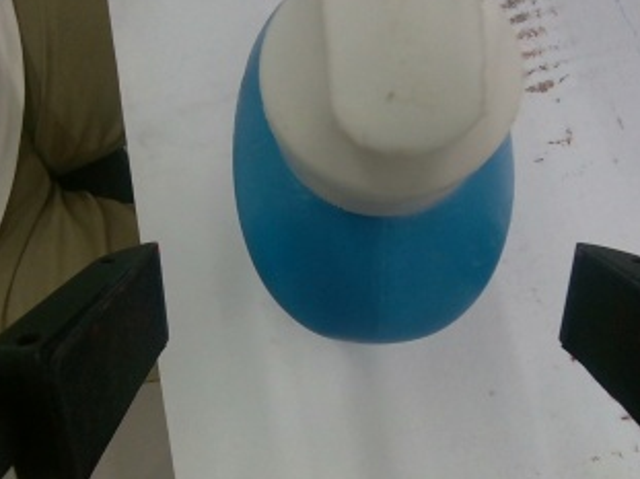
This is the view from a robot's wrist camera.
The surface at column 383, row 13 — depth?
4.6 centimeters
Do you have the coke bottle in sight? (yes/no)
no
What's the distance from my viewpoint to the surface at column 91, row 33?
39.0 centimeters
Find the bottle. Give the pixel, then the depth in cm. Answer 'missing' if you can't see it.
column 379, row 258, 7.0 centimeters
